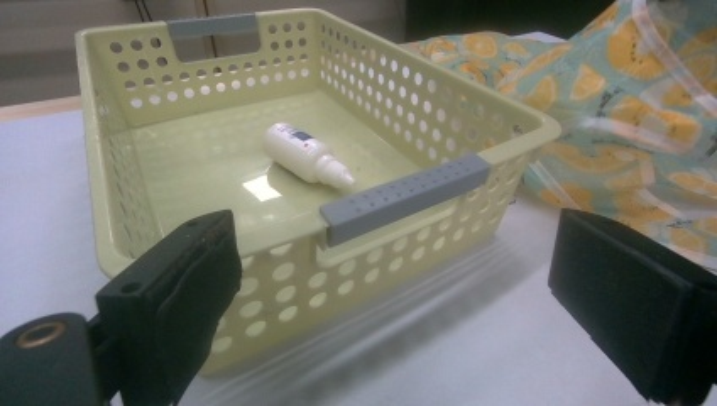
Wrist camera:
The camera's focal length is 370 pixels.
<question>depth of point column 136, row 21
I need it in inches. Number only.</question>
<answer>47.8</answer>
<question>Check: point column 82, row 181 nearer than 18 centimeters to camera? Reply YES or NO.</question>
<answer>NO</answer>
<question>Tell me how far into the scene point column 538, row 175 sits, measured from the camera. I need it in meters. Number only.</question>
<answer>0.273</answer>
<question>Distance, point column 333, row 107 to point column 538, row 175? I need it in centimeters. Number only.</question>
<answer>20.6</answer>
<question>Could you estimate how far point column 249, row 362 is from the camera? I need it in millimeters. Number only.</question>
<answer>176</answer>
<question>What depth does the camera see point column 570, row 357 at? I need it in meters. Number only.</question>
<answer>0.183</answer>
